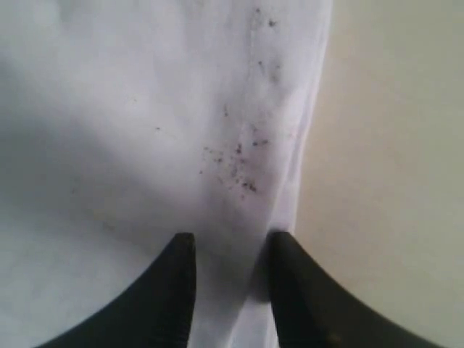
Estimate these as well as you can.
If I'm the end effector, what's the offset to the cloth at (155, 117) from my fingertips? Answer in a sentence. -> To land the fingertips on the cloth at (155, 117), translate the gripper 3 cm to the left, 4 cm up and 2 cm forward.
